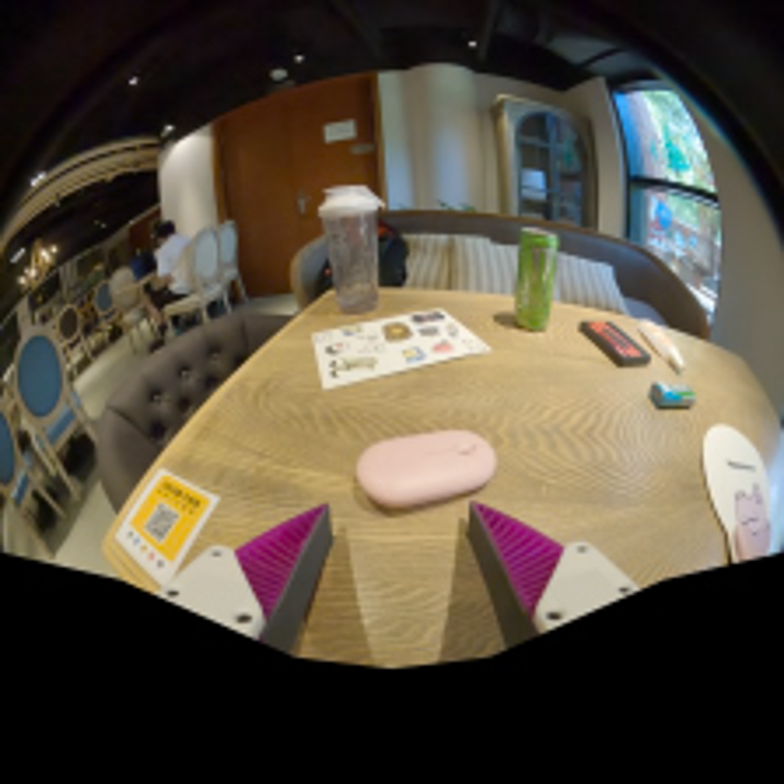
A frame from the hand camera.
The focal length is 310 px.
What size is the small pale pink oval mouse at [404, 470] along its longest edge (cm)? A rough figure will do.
About 10 cm.
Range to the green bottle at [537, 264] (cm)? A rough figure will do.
37 cm.
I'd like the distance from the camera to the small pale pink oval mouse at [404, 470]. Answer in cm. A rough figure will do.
22 cm or so.
